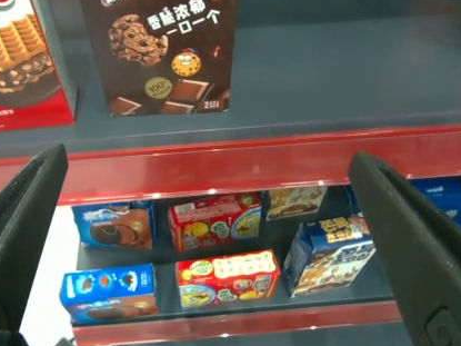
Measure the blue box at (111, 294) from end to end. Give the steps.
Physical size ≈ 12.3 cm
Edges: (60, 300), (154, 290)
Size in pixels = √((154 − 60)² + (300 − 290)²) = 95 px
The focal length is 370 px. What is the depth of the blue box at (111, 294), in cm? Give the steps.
Distance = focal length × physical size / size in pixels = 370 × 12.3 / 95 = 47.9 cm
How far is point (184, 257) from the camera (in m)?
0.58
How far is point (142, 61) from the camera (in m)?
0.21
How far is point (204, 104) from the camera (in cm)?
24.0
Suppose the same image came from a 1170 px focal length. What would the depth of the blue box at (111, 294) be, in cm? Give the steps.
Distance = focal length × physical size / size in pixels = 1170 × 12.3 / 95 = 151.5 cm
